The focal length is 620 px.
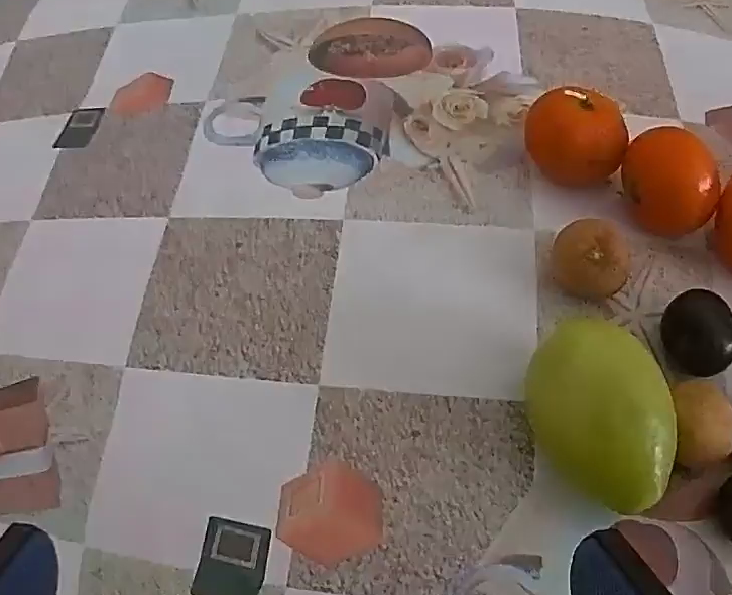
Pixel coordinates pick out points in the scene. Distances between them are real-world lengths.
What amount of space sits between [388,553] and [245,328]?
0.278ft

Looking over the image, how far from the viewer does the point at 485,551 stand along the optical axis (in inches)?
6.25

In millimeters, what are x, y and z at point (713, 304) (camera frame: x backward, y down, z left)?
(-168, 0, -106)

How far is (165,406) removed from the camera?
18.8 cm

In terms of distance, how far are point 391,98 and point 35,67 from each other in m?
0.193

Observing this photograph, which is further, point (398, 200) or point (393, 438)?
point (398, 200)

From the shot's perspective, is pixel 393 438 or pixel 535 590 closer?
pixel 535 590

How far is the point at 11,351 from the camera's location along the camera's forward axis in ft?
0.664

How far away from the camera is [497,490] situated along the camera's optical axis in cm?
16.8

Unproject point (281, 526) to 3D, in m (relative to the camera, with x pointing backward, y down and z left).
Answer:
(-0.167, 0.065, 0.023)

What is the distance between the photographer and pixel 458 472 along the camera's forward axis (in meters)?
0.171

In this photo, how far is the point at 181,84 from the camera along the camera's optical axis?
0.259 metres

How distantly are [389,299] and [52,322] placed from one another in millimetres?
122

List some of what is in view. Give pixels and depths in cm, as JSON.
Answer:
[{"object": "green mango", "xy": [600, 414], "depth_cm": 14.3}]

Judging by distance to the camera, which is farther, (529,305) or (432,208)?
(432,208)

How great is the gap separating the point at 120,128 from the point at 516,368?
0.192 metres

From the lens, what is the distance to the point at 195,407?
7.34 inches

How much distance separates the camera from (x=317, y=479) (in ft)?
0.568
